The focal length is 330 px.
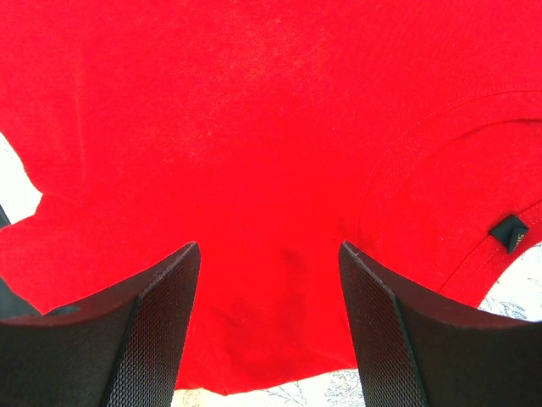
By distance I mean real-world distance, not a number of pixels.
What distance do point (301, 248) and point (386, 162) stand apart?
0.253ft

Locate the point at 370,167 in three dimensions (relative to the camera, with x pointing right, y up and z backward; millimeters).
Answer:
(62, 25, -209)

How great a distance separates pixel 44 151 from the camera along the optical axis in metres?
0.259

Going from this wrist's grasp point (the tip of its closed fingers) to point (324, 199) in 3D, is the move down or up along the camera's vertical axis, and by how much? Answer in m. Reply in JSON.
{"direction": "up", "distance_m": 0.024}

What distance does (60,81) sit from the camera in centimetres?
25.4

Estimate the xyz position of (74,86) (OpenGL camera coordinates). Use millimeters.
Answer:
(-150, 92, -251)

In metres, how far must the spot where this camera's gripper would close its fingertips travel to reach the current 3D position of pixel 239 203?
0.084

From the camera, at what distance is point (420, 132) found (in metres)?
0.202

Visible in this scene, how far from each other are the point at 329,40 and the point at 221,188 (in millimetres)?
119

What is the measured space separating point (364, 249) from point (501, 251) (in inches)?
3.12

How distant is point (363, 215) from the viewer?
0.211 m

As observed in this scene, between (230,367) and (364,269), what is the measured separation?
0.165 meters

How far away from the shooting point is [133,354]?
0.080 metres

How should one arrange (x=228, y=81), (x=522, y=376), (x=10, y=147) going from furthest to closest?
(x=10, y=147) → (x=228, y=81) → (x=522, y=376)

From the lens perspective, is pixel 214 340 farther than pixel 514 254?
Yes

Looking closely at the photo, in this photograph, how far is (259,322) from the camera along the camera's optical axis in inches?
9.03

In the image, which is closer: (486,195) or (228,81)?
(486,195)

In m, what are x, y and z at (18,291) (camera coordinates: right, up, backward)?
(-0.187, -0.062, -0.243)

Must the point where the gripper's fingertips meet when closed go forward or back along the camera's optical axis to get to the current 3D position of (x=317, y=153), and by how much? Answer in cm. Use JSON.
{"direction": "forward", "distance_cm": 6.6}

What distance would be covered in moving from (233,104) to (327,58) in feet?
0.224

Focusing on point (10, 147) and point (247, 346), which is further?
point (10, 147)

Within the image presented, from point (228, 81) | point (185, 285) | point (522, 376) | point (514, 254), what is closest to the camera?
point (522, 376)

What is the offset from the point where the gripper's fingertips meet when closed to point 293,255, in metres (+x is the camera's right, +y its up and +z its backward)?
(0.016, -0.013, -0.073)

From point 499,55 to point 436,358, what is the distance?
20.0 cm

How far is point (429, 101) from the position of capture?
0.655ft

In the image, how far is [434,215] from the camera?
20.2cm

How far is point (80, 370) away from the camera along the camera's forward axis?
0.060m
